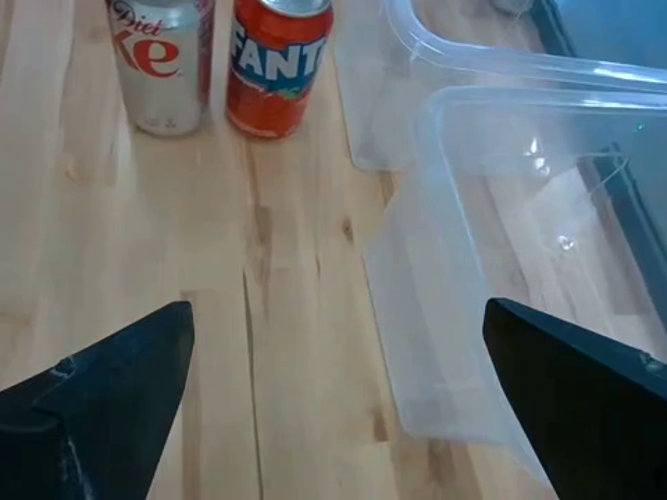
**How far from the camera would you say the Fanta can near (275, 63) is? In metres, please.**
0.289 metres

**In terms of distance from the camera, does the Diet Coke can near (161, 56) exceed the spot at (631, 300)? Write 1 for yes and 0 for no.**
0

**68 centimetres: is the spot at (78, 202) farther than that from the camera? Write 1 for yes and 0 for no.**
0

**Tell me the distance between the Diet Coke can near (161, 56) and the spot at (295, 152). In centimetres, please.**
13.4 centimetres

